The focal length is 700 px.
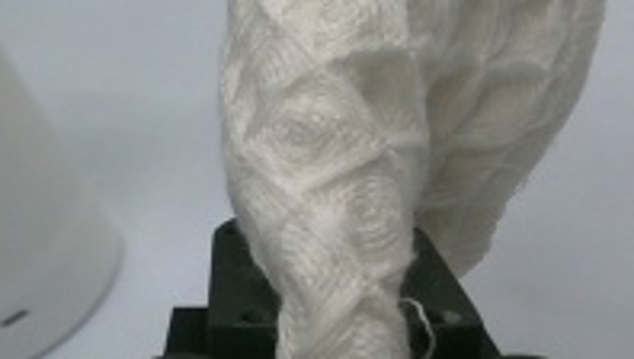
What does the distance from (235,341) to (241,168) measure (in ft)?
0.063

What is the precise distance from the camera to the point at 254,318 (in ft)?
0.256

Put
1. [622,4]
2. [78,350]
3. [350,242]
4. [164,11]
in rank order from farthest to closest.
[164,11] > [622,4] > [78,350] > [350,242]

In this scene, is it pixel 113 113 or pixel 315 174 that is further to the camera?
pixel 113 113

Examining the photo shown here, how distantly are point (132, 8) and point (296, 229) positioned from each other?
399 millimetres

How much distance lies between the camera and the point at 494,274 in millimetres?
203

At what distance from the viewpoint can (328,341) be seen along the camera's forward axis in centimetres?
6.8

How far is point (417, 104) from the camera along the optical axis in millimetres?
77

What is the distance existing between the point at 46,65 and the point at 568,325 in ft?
1.110

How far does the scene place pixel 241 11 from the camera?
0.082 m

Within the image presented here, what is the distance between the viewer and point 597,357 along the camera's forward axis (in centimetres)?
17.5

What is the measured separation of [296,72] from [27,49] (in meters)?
0.417

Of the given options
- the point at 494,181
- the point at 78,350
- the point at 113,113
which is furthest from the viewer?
the point at 113,113

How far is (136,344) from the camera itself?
0.221 meters

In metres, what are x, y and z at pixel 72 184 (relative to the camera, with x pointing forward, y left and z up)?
(0.226, 0.081, -0.002)

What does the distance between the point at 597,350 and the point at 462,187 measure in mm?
100

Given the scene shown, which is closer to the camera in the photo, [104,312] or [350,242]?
[350,242]

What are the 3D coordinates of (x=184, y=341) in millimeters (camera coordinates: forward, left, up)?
(83, 16, -20)

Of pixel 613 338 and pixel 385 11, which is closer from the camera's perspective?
pixel 385 11

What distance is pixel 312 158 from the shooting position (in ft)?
0.241

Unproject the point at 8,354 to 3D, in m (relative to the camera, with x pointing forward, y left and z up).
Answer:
(0.220, 0.103, -0.058)

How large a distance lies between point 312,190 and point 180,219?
0.650 feet

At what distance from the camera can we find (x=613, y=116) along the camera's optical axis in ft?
0.784
